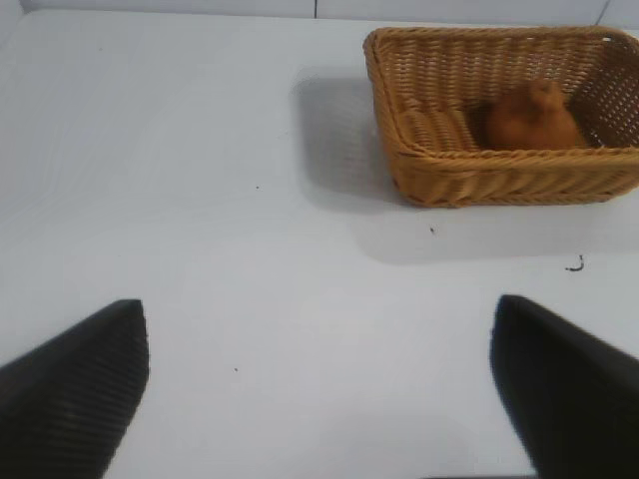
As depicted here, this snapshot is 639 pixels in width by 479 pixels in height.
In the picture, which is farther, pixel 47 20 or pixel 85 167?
pixel 47 20

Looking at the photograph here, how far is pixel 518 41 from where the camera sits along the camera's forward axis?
0.523 m

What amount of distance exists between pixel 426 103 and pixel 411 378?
305 millimetres

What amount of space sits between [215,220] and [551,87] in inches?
13.09

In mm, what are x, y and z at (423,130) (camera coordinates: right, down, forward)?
(101, -100, 535)

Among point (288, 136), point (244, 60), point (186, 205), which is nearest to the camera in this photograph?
point (186, 205)

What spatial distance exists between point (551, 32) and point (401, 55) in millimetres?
152

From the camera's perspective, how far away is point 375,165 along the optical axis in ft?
1.685

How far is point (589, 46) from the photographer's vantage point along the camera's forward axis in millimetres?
531

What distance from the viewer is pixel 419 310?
1.356 feet

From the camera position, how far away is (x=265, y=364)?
37.8 centimetres

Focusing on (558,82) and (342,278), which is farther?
(558,82)

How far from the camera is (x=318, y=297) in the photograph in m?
0.415

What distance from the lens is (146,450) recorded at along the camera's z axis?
33.8 centimetres

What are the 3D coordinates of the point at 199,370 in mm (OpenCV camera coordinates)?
(-91, 104, 372)

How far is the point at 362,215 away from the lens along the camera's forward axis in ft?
1.547

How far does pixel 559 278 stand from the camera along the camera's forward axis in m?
0.442

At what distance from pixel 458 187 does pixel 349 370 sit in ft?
0.589

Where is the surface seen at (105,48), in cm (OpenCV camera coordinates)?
(-25.9, -20.9, 61.0)

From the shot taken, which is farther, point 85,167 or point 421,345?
point 85,167

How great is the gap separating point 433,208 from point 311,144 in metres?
0.143

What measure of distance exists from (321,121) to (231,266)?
0.207 meters

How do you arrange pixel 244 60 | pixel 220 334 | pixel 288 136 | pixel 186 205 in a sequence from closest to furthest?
pixel 220 334 < pixel 186 205 < pixel 288 136 < pixel 244 60
